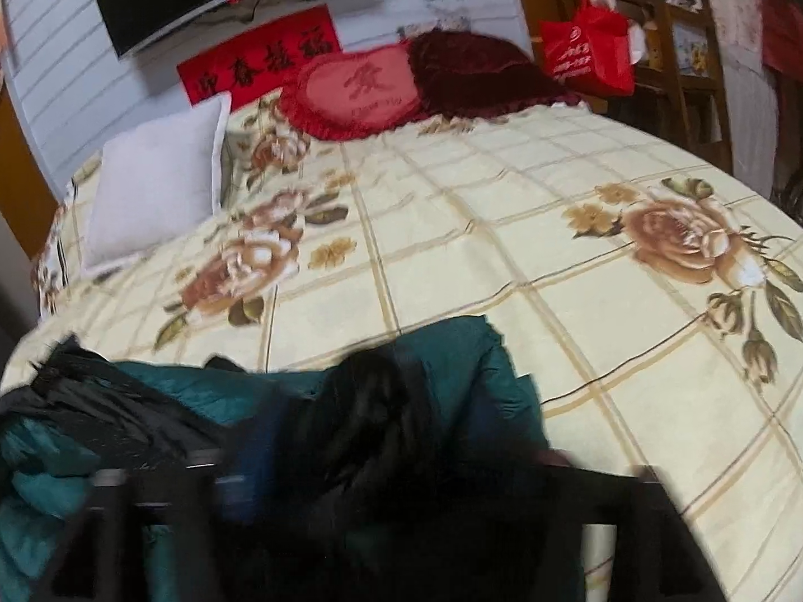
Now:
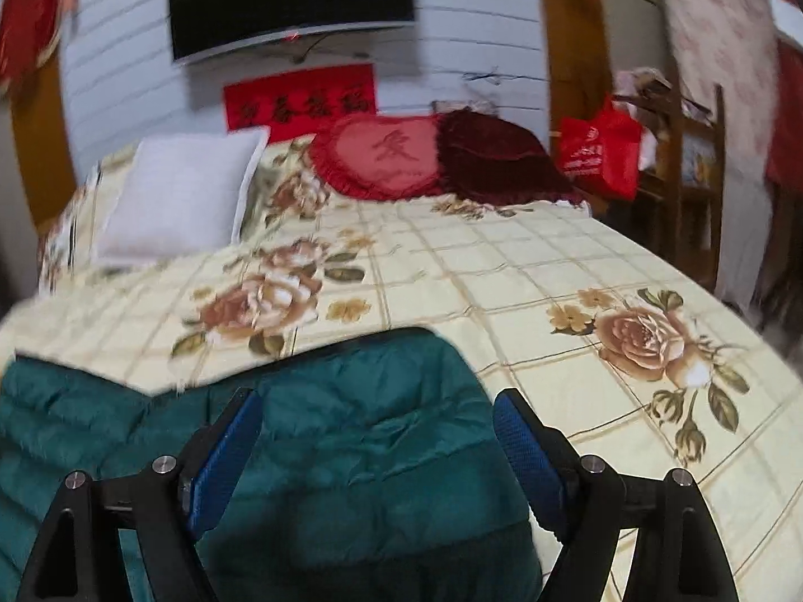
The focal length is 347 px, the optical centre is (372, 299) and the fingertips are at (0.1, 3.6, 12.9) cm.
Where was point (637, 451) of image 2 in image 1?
[700, 377]
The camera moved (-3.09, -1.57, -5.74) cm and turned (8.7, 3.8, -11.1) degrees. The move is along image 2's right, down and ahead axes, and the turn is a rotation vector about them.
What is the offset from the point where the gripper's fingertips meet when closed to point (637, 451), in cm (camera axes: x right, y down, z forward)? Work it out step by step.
In image 1: (700, 377)
Lens distortion: too large to triangulate
Depth ≈ 18.8 cm
Right of the camera ≈ 20.3 cm
Down from the camera ≈ 11.7 cm
From the fingertips = (right, down, depth) - fingertips = (20.3, 11.7, 18.8) - (0.1, 3.6, 12.9) = (20.2, 8.1, 5.9) cm
Would the fingertips close on that exact spot? no
